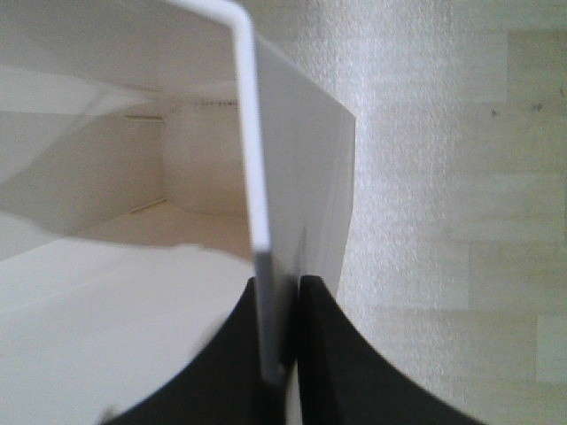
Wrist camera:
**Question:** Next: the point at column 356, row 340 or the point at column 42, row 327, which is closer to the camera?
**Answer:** the point at column 356, row 340

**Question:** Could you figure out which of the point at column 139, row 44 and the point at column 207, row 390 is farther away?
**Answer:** the point at column 139, row 44

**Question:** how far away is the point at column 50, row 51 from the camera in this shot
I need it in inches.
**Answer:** approx. 4.6 inches

